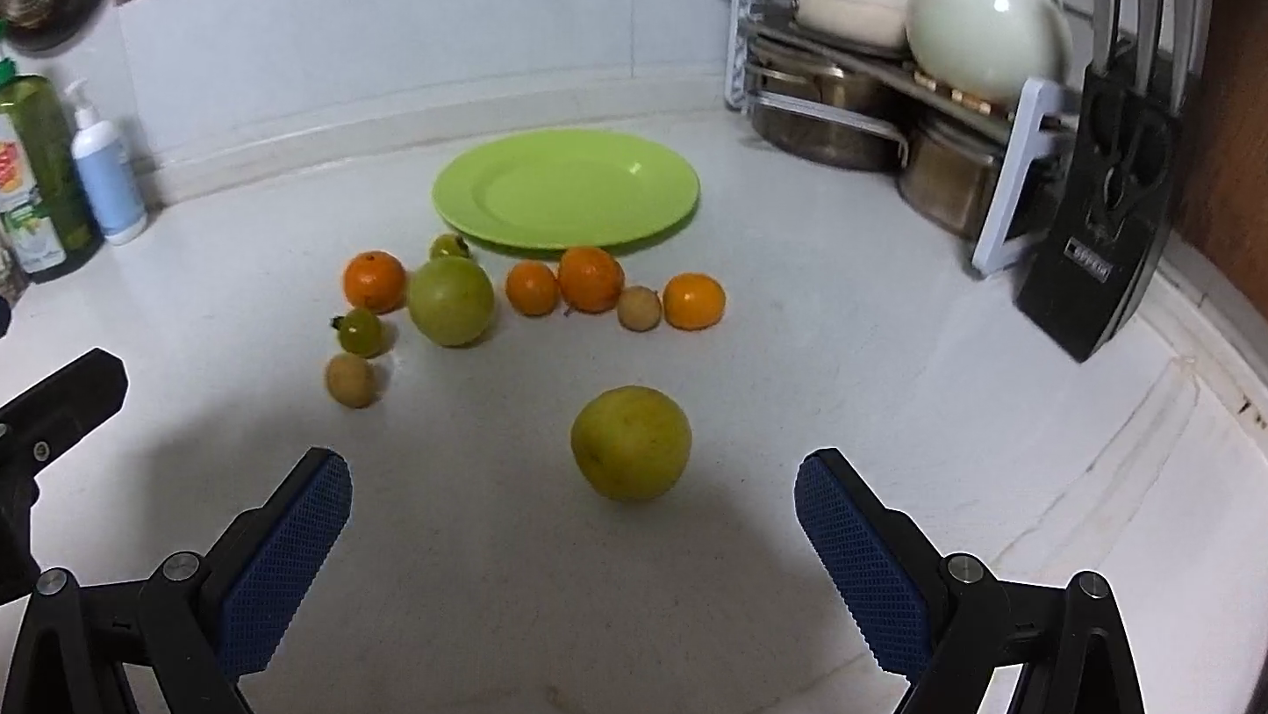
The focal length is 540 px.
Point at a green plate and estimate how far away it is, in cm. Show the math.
Position in the image: (544, 187)
Edge pixels: (433, 197), (697, 180)
Size in pixels = √((697 - 433)² + (197 - 180)²) = 265 px
True size ≈ 21.7 cm
Depth = focal length × true size / size in pixels = 540 × 21.7 / 265 = 44.2 cm
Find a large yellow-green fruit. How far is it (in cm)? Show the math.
Position in the image: (632, 440)
Edge pixels: (578, 464), (688, 423)
Size in pixels = √((688 - 578)² + (464 - 423)²) = 117 px
True size ≈ 4.7 cm
Depth = focal length × true size / size in pixels = 540 × 4.7 / 117 = 21.7 cm
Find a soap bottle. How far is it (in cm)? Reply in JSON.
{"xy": [115, 198], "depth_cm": 40.2}
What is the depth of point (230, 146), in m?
0.501
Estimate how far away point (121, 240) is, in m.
0.425
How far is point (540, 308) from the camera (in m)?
0.319
